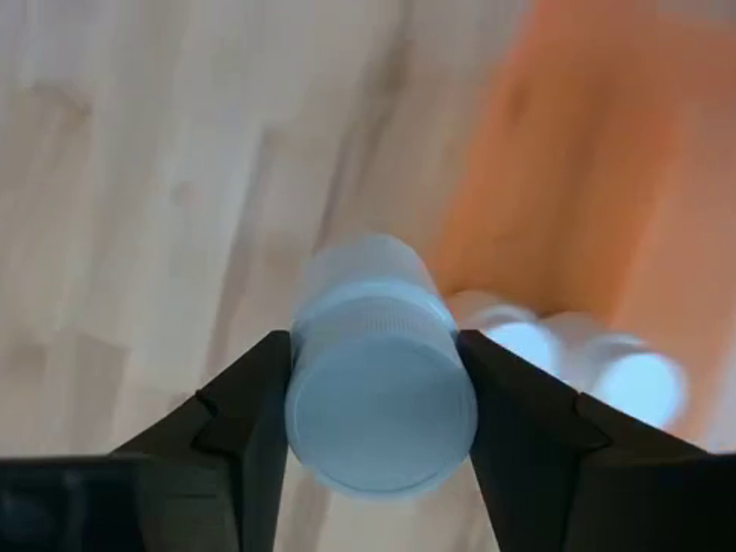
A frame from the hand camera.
(1) Range to the basket at (x=630, y=184)? Measure in mm.
Solution: 279
(2) Range to the bottle at (x=377, y=381)? Measure in mm.
Solution: 93
(3) Range to the spot at (x=408, y=489)? Measure in mm.
Solution: 96
(4) Range to the spot at (x=31, y=149)? Measure in mm.
Solution: 257
(5) Range to the spot at (x=381, y=42)? Measure in mm.
Solution: 261
